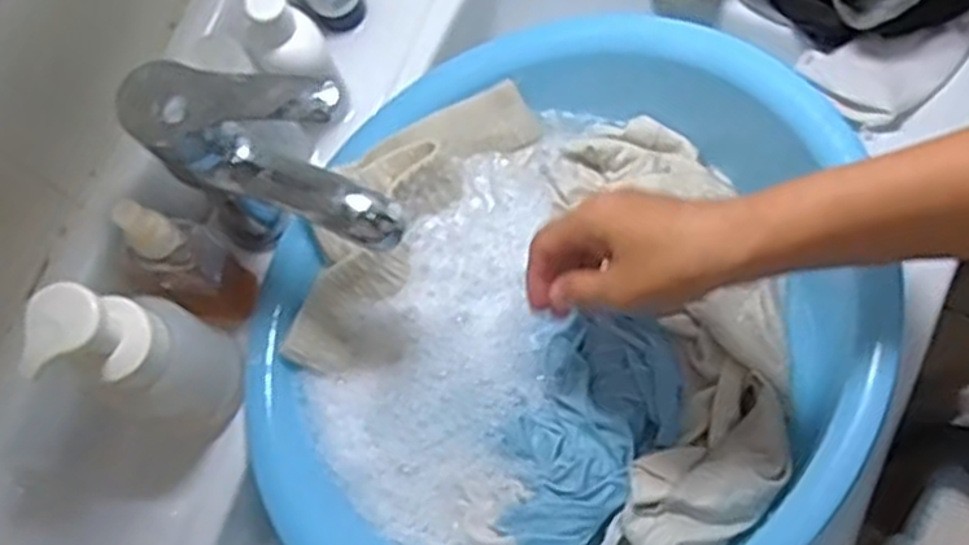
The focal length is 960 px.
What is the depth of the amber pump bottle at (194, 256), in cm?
53.5
